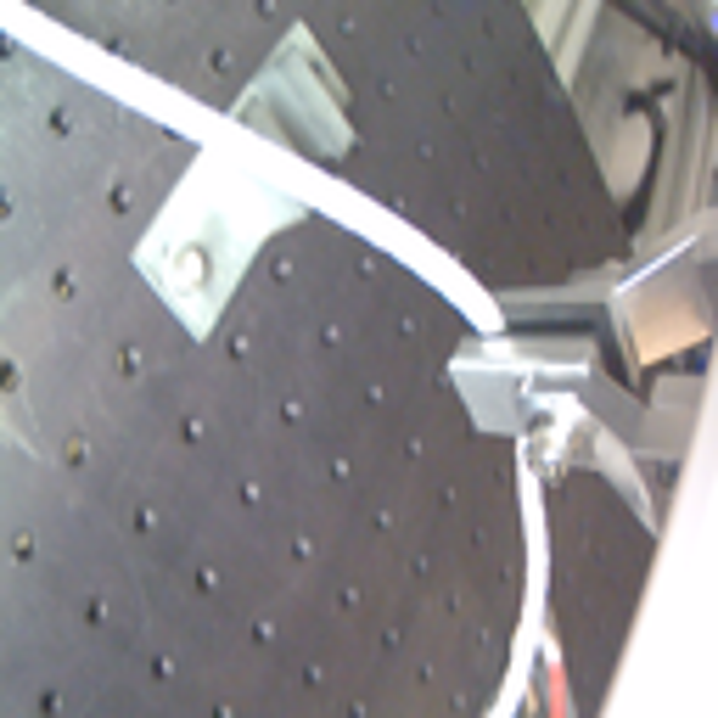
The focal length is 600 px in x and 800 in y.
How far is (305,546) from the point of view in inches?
7.74

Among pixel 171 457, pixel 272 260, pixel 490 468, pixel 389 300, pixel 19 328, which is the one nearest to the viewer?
pixel 19 328

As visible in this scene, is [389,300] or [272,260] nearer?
[272,260]

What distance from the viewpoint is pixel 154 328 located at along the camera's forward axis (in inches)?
6.65

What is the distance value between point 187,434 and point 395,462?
0.268 feet

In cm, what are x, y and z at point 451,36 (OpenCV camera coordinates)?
(4.3, -11.0, 25.1)

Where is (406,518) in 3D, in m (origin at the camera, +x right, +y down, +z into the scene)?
(0.020, 0.045, 0.225)

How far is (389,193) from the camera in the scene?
0.225 metres

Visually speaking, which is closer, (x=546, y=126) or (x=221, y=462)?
(x=221, y=462)

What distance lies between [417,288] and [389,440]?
0.046 meters

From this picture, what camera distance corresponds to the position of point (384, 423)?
0.720 ft

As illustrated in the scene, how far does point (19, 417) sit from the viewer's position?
14.5 cm

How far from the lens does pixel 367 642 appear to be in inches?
8.34

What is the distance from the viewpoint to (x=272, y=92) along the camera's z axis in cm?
17.9

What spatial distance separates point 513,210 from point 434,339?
0.236 ft

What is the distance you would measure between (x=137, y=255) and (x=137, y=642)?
0.280ft

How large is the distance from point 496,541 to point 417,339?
0.265 ft

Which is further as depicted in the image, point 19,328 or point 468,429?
point 468,429

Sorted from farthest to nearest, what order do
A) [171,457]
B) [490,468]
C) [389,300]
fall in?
[490,468], [389,300], [171,457]

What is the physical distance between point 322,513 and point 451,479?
0.208 feet

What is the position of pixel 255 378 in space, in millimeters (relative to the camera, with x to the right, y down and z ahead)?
(-32, 4, 189)

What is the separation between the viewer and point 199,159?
0.582 feet

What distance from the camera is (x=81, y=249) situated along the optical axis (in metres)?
0.156
